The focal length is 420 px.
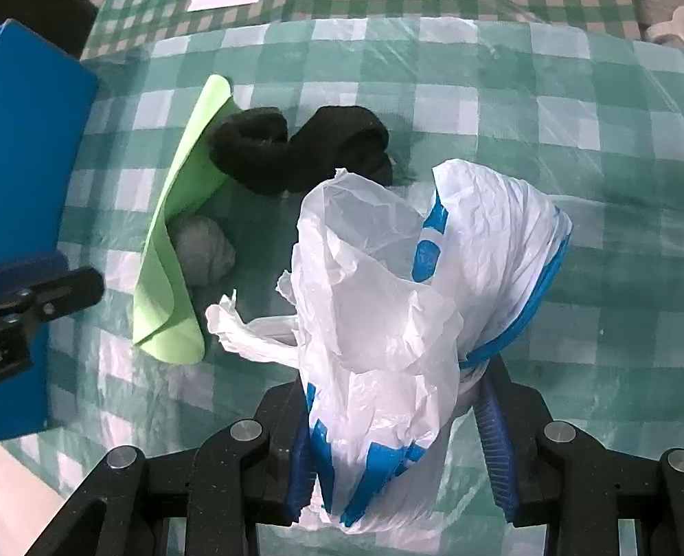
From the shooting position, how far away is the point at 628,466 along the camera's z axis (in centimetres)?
6.4

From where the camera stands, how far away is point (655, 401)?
0.564 feet

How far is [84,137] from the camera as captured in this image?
0.29 meters

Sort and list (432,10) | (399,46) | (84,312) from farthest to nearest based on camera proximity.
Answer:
(432,10) > (84,312) > (399,46)

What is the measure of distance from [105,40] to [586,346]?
3.520ft

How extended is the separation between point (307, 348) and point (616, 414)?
0.18 m

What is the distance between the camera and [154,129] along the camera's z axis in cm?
26.9

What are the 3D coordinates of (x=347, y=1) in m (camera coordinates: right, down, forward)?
(-0.005, -0.452, 0.593)

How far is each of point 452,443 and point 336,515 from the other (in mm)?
127

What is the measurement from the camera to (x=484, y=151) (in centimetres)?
20.6

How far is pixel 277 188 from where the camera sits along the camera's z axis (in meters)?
0.21

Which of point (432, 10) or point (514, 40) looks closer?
point (514, 40)

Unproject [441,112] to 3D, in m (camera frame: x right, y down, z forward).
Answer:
(0.053, -0.090, 0.214)

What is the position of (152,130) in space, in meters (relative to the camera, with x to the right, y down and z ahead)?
(-0.139, -0.101, 0.270)

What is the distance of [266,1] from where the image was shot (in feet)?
2.10

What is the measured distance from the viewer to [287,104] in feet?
0.79

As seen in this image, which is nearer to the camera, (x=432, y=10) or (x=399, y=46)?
(x=399, y=46)

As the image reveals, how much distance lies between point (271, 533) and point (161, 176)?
0.24 meters

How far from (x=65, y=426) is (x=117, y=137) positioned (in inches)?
9.25

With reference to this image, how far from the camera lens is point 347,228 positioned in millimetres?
90

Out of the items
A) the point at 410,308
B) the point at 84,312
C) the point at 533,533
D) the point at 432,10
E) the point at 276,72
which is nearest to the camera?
the point at 410,308

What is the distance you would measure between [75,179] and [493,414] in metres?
0.34

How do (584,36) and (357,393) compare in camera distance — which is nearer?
(357,393)
